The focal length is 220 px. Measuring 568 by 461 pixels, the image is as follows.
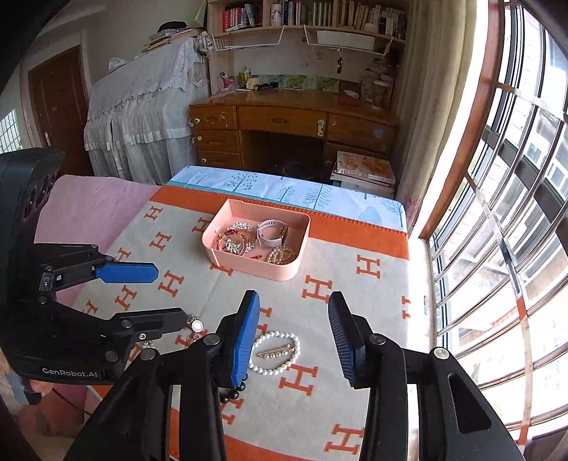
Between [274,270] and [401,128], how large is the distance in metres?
0.984

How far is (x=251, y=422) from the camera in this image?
208mm

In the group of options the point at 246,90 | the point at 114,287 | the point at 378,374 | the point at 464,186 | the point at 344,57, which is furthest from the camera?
the point at 246,90

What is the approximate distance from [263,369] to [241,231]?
0.271m

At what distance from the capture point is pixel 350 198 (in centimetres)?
53.7

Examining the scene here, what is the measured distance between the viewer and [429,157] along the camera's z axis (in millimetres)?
535

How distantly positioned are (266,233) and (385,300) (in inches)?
10.27

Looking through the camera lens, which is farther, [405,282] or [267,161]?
[267,161]

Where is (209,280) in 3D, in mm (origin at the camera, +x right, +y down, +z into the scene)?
(-133, 88, 373)

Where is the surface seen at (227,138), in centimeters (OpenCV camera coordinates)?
(-35.5, -58.4, 128.0)

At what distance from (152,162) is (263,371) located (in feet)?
5.892

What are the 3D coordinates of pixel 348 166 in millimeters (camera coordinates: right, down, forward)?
(270, -272, 876)

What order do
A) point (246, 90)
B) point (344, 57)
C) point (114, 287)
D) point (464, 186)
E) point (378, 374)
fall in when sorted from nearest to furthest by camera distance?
point (378, 374) < point (114, 287) < point (464, 186) < point (344, 57) < point (246, 90)

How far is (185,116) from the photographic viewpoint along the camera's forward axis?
50.41 inches

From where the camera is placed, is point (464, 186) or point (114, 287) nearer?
point (114, 287)

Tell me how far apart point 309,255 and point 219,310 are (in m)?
0.191

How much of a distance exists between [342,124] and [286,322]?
100.9 cm

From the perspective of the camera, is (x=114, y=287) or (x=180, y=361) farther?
(x=114, y=287)

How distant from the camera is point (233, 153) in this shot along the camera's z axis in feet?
4.411

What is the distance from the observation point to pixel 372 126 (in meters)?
0.947

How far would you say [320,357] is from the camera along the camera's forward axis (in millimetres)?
278

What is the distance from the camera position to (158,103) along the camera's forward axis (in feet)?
3.801

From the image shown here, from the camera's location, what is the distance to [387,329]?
302mm
